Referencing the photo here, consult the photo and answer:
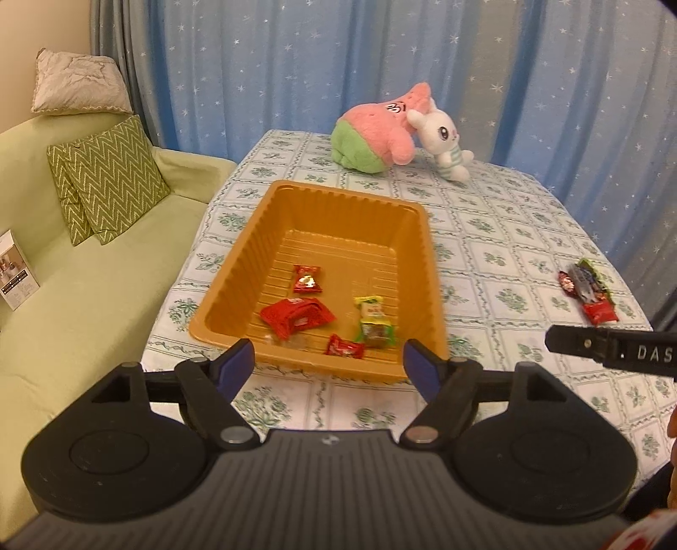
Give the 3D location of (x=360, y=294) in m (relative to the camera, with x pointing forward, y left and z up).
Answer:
(0.375, -0.036, -0.031)

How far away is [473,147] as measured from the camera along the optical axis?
0.795 m

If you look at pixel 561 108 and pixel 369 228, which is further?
pixel 561 108

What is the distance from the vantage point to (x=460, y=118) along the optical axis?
77.7 cm

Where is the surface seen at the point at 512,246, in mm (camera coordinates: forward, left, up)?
(484, -317, 36)

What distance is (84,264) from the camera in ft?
2.602

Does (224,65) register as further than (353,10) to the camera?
Yes

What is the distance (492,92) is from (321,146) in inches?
19.47

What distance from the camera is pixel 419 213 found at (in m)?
0.410

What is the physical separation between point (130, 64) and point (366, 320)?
1384 mm

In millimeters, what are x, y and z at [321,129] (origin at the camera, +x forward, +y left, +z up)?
(983, 29, 460)

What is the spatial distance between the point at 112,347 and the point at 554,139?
4.516ft

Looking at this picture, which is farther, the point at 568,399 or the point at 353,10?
the point at 353,10

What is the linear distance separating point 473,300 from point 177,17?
133.0 cm

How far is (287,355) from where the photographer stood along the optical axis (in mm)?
232

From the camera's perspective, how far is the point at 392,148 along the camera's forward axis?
543 millimetres

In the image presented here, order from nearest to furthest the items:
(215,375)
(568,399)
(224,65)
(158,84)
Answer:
(568,399) < (215,375) < (224,65) < (158,84)

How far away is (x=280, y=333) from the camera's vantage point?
0.303 meters

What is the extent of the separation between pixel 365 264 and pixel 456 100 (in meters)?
0.684

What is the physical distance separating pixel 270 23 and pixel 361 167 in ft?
2.148

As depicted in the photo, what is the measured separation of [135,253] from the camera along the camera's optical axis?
86.7 centimetres

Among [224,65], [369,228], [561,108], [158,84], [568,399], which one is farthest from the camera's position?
[158,84]

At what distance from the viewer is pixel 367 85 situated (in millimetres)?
878
